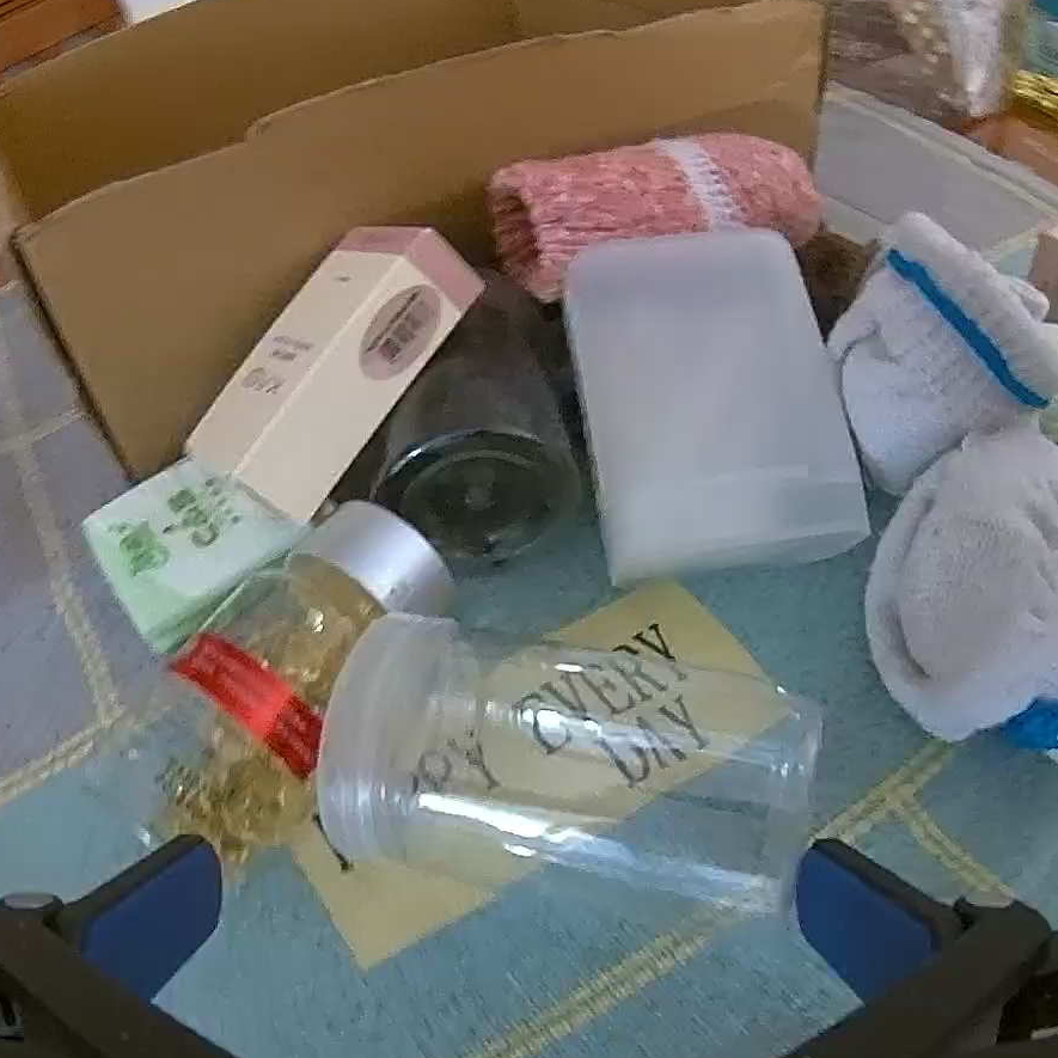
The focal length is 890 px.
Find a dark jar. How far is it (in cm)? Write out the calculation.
Location: (472, 453)
Edges: (416, 378), (582, 489)
Apparent size = √((582 - 416)² + (489 - 378)²) = 200 px
Actual size ≈ 5.0 cm
Distance = focal length · actual size / apparent size = 890 · 5.0 / 200 = 22.2 cm
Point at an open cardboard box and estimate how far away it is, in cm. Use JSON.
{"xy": [401, 129], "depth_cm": 21.2}
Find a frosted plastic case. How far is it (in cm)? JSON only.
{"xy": [702, 391], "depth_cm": 19.9}
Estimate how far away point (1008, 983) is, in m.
0.07
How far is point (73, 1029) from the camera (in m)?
0.07
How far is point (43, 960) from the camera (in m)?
0.08
